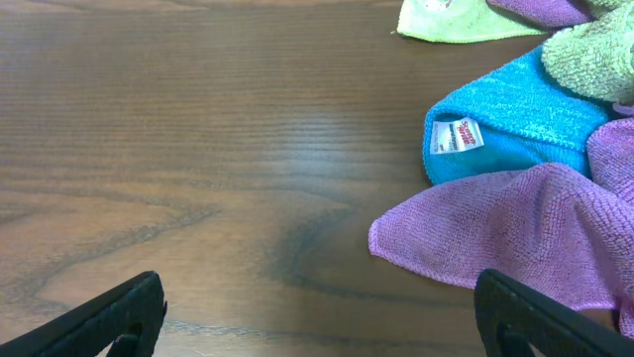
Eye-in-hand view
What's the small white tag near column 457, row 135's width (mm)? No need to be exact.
19 millimeters
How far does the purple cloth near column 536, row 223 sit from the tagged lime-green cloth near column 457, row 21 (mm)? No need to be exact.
165 millimeters
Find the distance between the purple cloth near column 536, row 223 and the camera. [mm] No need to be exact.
143 millimeters
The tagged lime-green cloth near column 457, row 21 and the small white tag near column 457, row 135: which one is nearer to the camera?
the small white tag
